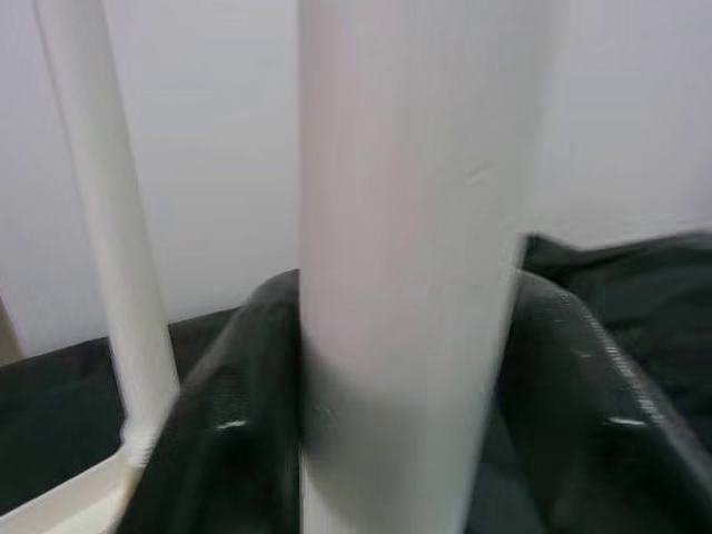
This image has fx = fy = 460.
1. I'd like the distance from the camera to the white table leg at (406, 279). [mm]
It's about 61 millimeters away.
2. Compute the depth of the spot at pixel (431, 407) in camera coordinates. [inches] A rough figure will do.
About 3 inches.
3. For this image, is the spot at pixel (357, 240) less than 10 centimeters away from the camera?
yes
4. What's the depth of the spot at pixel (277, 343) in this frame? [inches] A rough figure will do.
The depth is 3 inches.
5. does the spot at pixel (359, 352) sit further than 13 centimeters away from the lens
no
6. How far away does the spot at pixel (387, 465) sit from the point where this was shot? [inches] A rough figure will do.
Estimated at 3 inches.
